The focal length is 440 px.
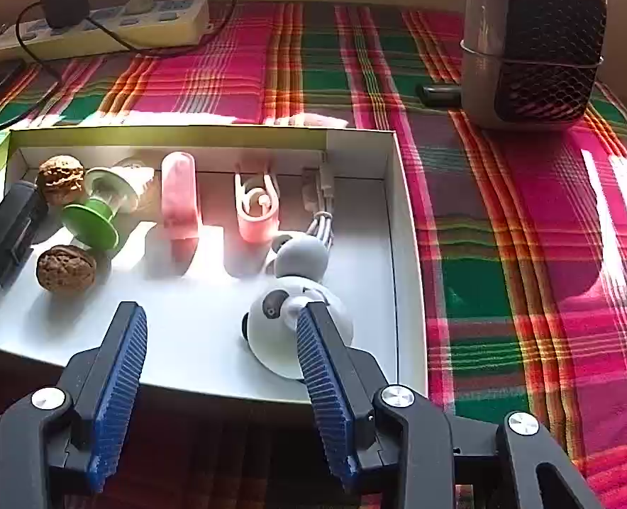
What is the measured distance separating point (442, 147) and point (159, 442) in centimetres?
24.4

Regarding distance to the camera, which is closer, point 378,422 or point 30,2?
point 378,422

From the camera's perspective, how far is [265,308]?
0.589 feet

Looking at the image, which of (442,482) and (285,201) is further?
(285,201)

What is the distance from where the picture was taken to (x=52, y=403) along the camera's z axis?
71 mm

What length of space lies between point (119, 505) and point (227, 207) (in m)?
0.16

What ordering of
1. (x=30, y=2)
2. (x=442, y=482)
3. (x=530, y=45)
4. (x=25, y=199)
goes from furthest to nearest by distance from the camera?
1. (x=30, y=2)
2. (x=530, y=45)
3. (x=25, y=199)
4. (x=442, y=482)

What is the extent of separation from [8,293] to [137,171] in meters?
0.10

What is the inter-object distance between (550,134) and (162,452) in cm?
33.5

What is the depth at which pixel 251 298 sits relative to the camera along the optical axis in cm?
20.3

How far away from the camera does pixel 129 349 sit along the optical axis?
9.7 centimetres

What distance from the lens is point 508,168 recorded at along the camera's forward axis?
27.3cm

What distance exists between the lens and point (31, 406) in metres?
0.07

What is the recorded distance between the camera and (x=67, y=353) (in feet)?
0.57

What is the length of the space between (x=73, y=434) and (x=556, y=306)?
0.22m

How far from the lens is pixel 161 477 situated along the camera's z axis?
149 millimetres

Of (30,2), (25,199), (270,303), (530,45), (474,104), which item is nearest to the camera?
(270,303)

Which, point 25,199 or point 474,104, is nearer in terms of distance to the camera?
point 25,199

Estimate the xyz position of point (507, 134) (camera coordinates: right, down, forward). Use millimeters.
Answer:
(150, -84, 297)

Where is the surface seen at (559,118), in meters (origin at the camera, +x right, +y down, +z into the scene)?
(0.189, -0.092, 0.279)

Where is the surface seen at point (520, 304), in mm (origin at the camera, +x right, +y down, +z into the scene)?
(108, 28, 208)

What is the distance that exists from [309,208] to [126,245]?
3.93 inches

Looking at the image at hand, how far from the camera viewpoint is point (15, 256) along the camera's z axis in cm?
19.0
